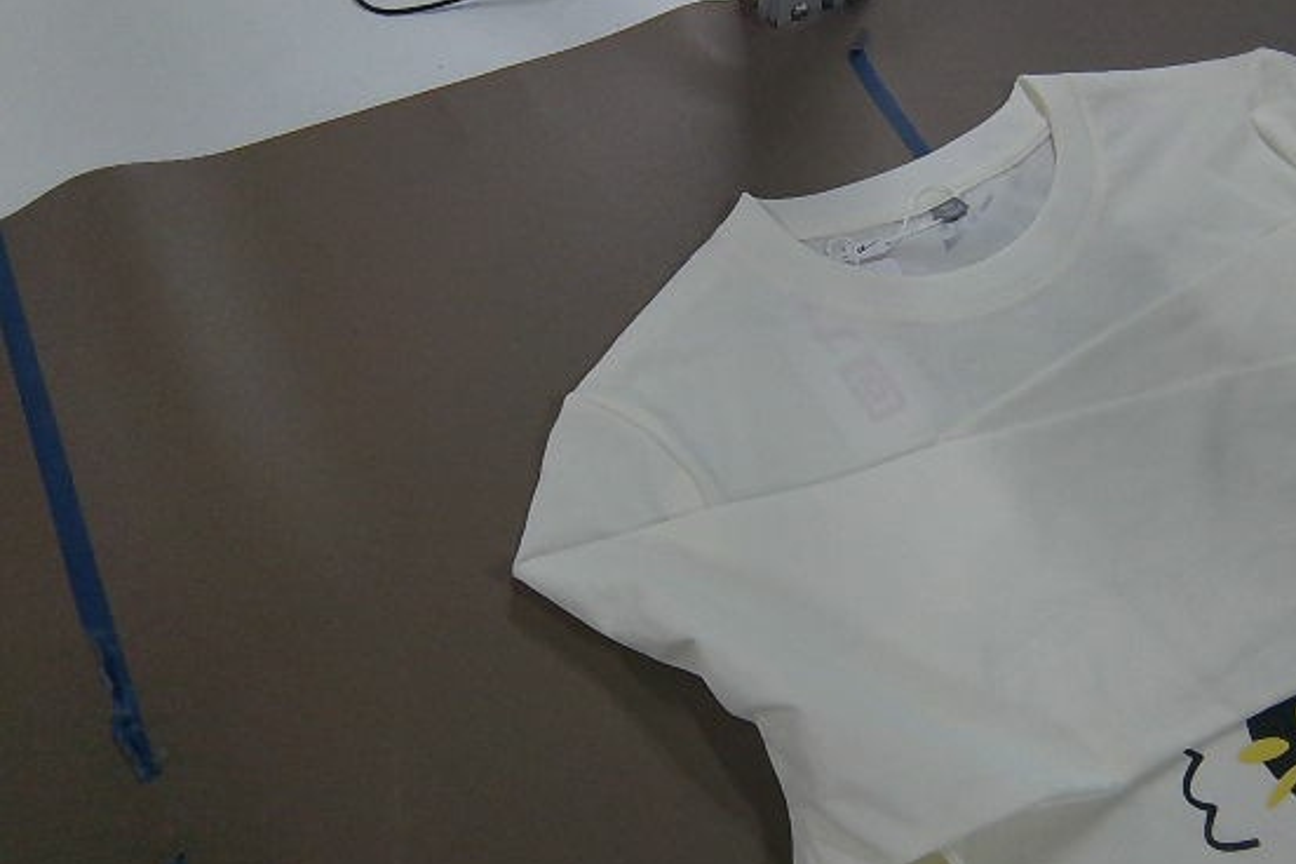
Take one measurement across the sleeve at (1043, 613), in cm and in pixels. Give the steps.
Physical size ≈ 14.7 cm
Opposite edges: (999, 430), (1087, 795)
Apparent size = sqrt((1087 - 999)^2 + (795 - 430)^2) = 375 px
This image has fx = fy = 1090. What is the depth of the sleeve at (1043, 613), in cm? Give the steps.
Distance from the camera = focal length * physical size / apparent size = 1090 * 14.7 / 375 = 42.7 cm
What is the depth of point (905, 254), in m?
0.500
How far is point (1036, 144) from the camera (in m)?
0.542
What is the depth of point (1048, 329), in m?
0.487
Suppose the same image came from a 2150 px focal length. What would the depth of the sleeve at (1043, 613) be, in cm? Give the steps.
Distance from the camera = focal length * physical size / apparent size = 2150 * 14.7 / 375 = 84.3 cm
